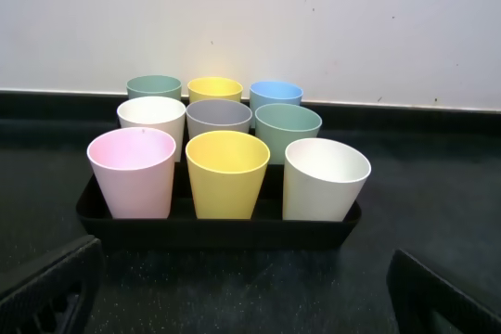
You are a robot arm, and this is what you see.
Horizontally speaking, is the pale pink cup at (133,172) between the sage-green cup at (288,121) and the right edge of the image? Format: JSON
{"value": "no"}
In a left-right mirrored copy of the photo, which side of the pale pink cup at (133,172) is the sage-green cup at (288,121) on, left or right? Format: JSON
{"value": "left"}
